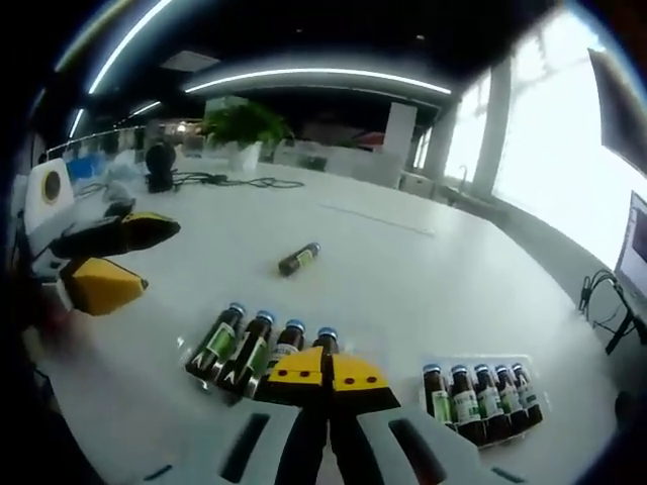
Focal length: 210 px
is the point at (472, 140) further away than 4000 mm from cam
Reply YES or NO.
NO
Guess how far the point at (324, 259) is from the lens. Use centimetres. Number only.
27.9
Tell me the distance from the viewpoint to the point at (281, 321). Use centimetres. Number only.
17.0
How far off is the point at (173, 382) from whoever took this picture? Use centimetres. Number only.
9.1
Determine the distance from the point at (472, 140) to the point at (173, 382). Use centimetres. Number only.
362.2
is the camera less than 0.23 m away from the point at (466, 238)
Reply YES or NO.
NO
